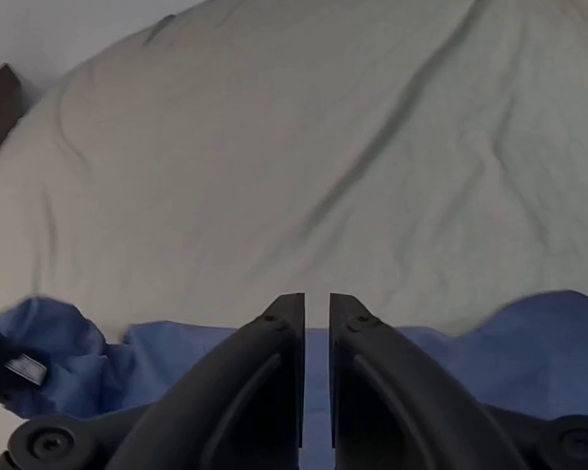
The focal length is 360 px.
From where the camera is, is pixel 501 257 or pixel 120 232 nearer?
pixel 501 257

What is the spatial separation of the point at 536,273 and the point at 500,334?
107 mm

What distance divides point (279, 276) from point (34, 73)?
186.8cm

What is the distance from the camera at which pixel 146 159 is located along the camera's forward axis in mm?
562

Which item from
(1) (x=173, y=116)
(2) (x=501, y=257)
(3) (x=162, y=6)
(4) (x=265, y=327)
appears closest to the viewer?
(4) (x=265, y=327)

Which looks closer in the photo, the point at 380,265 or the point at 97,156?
the point at 380,265

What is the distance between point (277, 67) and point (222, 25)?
0.45 m

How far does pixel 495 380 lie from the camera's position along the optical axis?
0.15 meters

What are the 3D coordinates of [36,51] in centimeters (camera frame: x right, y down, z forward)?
(-127.5, -79.5, 131.4)

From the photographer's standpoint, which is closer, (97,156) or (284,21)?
(97,156)

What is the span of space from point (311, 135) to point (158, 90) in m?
0.50

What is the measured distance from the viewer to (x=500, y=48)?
1.316 ft

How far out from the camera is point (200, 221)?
16.56 inches

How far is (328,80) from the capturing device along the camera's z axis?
50.7 cm

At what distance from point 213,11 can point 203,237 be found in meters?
1.00

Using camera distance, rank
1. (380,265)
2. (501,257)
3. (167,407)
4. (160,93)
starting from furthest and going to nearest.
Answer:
(160,93) → (380,265) → (501,257) → (167,407)

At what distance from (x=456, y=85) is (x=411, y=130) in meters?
0.10

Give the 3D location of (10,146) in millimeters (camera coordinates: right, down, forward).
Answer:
(-1038, -255, 1039)

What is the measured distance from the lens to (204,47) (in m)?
0.81

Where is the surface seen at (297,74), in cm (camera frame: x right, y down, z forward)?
(0.5, -26.2, 55.2)

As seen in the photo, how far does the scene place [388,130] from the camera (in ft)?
1.29

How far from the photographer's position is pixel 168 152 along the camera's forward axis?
547 mm

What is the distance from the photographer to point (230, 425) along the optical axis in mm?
67
